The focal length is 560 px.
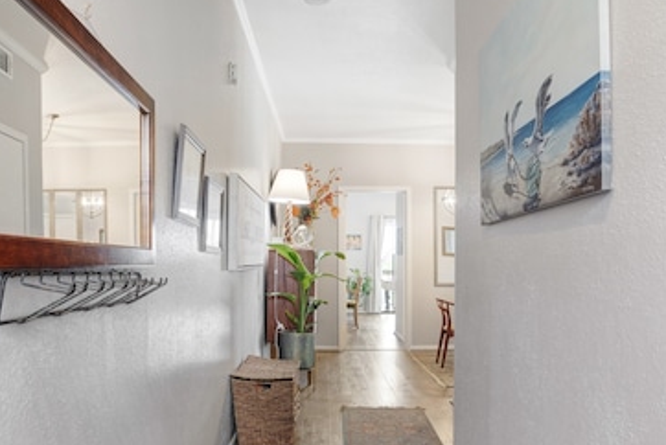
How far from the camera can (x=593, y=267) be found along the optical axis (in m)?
1.15

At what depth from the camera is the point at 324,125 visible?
6.22 meters

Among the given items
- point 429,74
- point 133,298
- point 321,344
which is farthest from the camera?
point 321,344

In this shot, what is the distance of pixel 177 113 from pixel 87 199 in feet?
2.99

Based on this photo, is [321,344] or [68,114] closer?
[68,114]

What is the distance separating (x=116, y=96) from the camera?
135 centimetres

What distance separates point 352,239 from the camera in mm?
12511

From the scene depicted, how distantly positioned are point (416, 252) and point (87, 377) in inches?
229

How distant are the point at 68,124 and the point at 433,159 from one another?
6.07m

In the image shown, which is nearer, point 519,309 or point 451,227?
point 519,309

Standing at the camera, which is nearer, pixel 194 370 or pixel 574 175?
pixel 574 175

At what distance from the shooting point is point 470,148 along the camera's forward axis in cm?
213

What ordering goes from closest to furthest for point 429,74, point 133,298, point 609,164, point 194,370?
point 609,164
point 133,298
point 194,370
point 429,74

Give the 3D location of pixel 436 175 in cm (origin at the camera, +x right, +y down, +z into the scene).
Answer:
(127, -55, 688)

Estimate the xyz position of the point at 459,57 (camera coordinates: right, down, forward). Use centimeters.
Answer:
(52, -66, 235)

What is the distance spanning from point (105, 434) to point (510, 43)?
1.48 metres

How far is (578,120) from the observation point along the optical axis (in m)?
1.18

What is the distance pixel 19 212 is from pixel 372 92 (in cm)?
436

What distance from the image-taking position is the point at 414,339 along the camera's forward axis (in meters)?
6.70

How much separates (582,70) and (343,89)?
3.89 m

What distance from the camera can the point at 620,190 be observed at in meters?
1.05

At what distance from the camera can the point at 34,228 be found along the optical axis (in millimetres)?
952

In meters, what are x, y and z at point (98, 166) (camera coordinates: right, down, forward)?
(-0.51, -0.12, 1.23)
